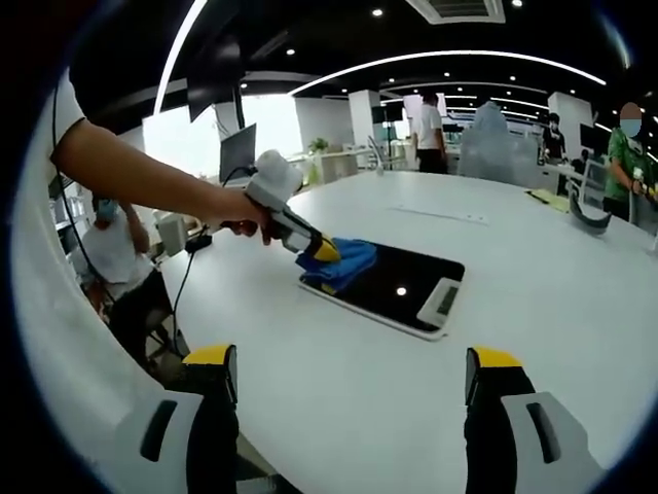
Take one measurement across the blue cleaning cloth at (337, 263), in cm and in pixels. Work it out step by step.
True span ≈ 12.9 cm
Edge pixels: (304, 280), (375, 246)
Span in pixels = √((375 − 304)² + (280 − 246)²) = 79 px
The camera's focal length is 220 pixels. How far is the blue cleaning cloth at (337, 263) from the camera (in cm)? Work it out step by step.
Depth = focal length × true span ÷ span in pixels = 220 × 12.9 ÷ 79 = 35.9 cm
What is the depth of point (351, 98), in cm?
490.7
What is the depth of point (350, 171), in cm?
438.0
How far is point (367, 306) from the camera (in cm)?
26.8
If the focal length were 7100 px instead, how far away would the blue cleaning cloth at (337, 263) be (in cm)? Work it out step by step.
Depth = focal length × true span ÷ span in pixels = 7100 × 12.9 ÷ 79 = 1159.4 cm
